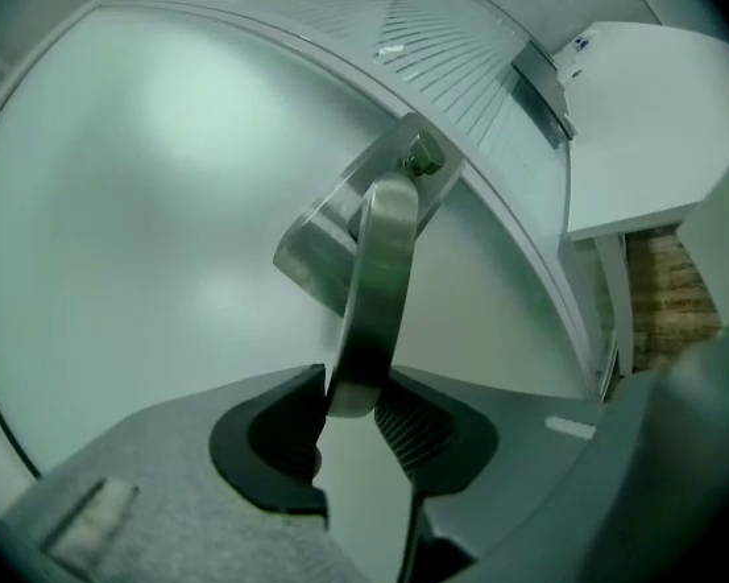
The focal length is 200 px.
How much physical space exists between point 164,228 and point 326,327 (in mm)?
158

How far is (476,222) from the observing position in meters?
0.203

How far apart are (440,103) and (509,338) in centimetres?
30.8

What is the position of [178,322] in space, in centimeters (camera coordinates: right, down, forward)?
(-14.3, 2.8, 11.8)

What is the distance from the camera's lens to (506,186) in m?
0.203

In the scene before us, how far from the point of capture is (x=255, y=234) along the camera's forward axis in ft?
0.447

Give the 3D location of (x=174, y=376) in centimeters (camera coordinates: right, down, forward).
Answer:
(-15.1, 7.4, 11.6)

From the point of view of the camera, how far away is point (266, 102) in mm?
130

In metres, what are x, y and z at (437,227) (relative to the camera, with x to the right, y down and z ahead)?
(0.073, -0.062, 0.187)

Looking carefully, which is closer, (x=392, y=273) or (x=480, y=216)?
(x=392, y=273)

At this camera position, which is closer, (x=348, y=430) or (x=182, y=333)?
(x=182, y=333)

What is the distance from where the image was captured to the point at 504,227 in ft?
0.683

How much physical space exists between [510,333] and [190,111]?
43.2cm

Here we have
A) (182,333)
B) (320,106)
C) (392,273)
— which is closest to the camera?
(392,273)

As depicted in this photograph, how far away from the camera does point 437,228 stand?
18.7 centimetres

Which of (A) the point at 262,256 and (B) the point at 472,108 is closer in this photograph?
(A) the point at 262,256

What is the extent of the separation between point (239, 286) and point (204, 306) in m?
0.032

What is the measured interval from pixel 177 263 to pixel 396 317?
16.5 cm

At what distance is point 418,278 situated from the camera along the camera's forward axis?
0.594 feet

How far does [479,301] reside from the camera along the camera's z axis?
0.205 metres

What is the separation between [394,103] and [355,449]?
0.346 metres

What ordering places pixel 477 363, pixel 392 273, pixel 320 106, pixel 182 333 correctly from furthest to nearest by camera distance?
pixel 477 363 > pixel 320 106 > pixel 182 333 > pixel 392 273

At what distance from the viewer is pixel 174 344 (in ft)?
0.381
